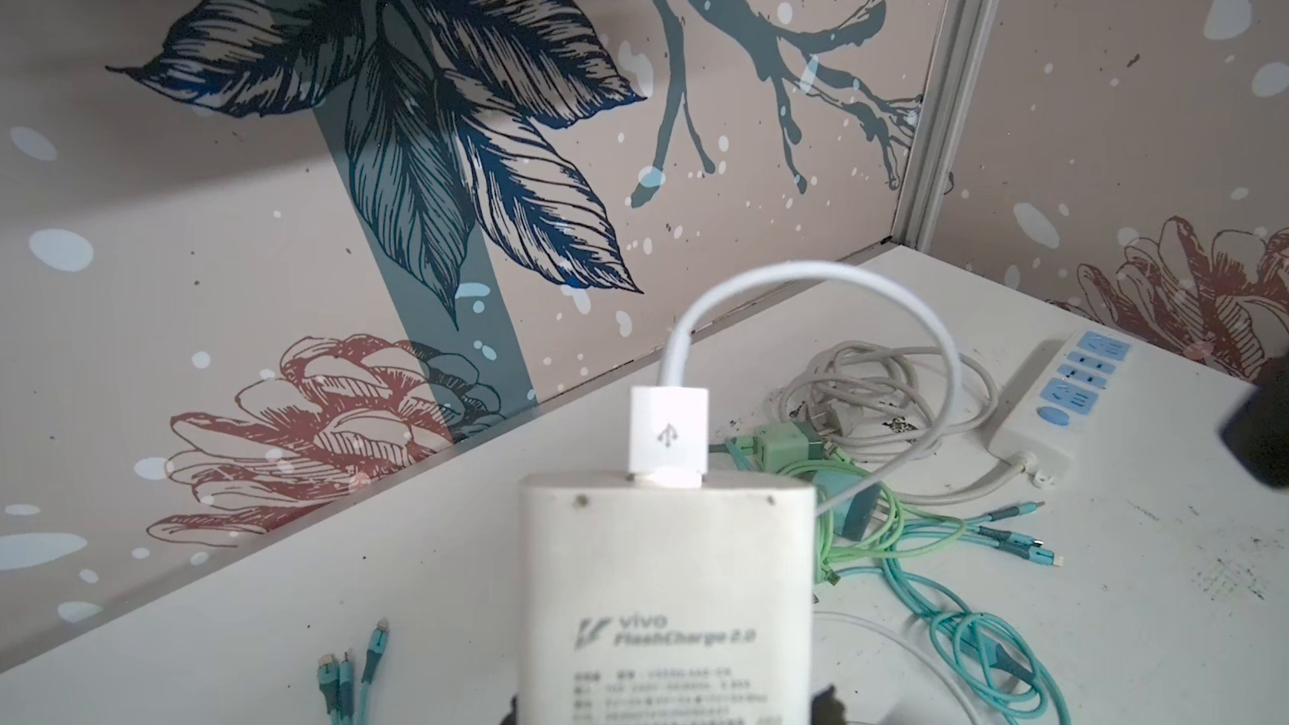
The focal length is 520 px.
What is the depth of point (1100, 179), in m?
0.542
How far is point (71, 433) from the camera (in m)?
0.333
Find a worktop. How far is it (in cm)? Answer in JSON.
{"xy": [1199, 668], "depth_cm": 29.4}
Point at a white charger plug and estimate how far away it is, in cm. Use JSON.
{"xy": [665, 613], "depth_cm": 7.3}
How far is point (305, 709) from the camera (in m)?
0.305
